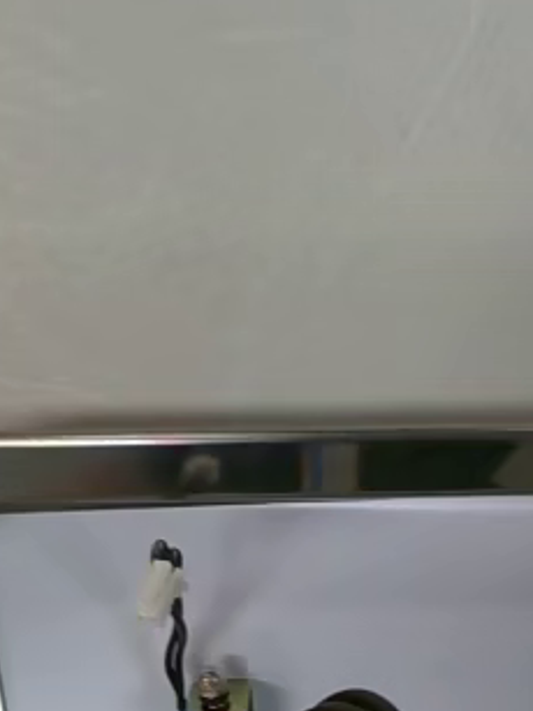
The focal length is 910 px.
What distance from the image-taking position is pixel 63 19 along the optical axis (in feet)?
0.545

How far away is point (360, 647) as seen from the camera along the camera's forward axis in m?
0.188

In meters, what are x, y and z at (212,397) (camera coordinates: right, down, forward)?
(-0.010, 0.008, 0.180)

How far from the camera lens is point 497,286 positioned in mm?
173

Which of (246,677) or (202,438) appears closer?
(202,438)

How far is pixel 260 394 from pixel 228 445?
1.17 inches

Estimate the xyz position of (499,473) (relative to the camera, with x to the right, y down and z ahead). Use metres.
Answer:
(0.039, 0.020, 0.151)

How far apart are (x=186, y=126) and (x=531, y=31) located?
2.51 inches

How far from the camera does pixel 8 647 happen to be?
0.627 feet

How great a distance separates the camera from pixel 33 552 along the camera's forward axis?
186 mm

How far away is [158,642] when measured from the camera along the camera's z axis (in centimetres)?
19.0

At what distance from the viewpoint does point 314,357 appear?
0.177 m

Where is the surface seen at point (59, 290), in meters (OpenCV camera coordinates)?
(-0.039, -0.012, 0.177)

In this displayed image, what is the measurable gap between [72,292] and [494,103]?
8.6cm

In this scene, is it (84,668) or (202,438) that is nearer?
(202,438)

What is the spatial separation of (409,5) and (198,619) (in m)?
0.125

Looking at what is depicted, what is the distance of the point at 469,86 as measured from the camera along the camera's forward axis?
0.543 feet

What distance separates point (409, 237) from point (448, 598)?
7.5 centimetres

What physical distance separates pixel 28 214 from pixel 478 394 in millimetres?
92

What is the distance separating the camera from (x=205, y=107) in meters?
0.168
